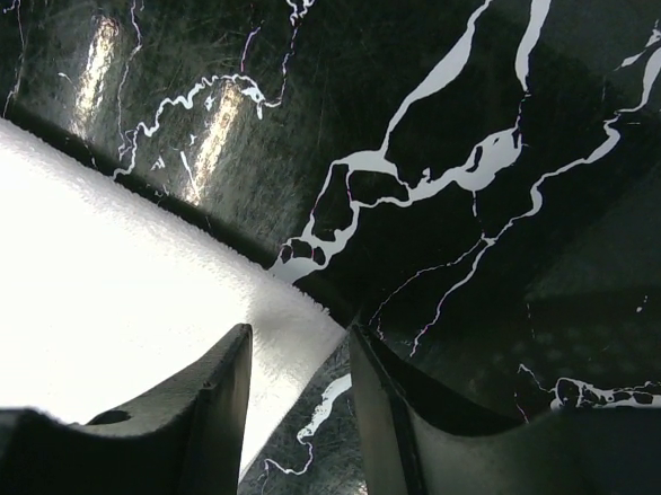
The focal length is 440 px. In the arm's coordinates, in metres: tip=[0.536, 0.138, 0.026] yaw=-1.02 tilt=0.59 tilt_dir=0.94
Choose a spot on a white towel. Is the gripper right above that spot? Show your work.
White towel: pixel (80, 293)
Going straight down, the gripper lands at: (307, 318)
Offset right in the picture ≈ -0.094 m
Offset up in the picture ≈ 0.003 m
Picture right, in the arm's axes = (cos(yaw), sin(yaw)) = (cos(-1.02), sin(-1.02)) = (0.523, -0.852)
Picture up, in the arm's axes = (-sin(yaw), cos(yaw)) = (0.852, 0.523)
Move = offset right * picture right + offset up * picture up = -0.094 * (0.523, -0.852) + 0.003 * (0.852, 0.523) = (-0.047, 0.082) m
Target = tip + move = (0.536, 0.138) + (-0.047, 0.082) = (0.489, 0.220) m
Distance to move = sqrt((-0.047)^2 + 0.082^2) = 0.095 m
Lined up (within 0.02 m)? 0.095 >= 0.02, so no
